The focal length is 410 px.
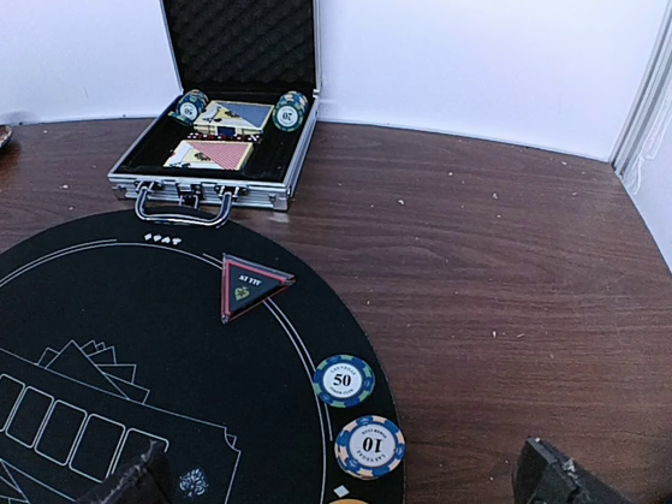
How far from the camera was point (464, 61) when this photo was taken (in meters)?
0.477

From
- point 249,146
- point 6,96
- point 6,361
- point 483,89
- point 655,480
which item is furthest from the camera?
point 6,96

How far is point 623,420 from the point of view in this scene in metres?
0.249

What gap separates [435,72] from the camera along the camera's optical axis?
0.494 meters

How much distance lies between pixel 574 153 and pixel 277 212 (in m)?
0.463

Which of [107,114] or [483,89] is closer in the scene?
[483,89]

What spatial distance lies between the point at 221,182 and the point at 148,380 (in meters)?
0.201

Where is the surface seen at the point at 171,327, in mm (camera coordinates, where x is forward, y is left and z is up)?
(303, 131, -60)

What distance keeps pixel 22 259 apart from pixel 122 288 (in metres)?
0.148

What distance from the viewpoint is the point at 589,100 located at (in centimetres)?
48.0

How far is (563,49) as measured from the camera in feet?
1.441

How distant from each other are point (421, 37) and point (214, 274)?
15.01 inches

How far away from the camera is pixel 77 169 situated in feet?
1.510

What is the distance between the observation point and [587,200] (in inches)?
17.41

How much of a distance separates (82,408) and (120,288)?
4.54 inches

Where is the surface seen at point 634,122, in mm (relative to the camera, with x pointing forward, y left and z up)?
(478, -447, 196)

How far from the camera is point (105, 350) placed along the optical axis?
11.14 inches

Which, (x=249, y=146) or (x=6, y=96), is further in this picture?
(x=6, y=96)

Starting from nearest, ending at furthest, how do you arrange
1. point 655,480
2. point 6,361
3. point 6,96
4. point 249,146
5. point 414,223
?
point 655,480 → point 6,361 → point 414,223 → point 249,146 → point 6,96

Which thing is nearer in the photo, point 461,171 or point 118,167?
point 118,167

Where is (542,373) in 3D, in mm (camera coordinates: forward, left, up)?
(283, -162, -95)

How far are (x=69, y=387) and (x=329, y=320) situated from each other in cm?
21.6

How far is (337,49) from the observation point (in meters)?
0.487
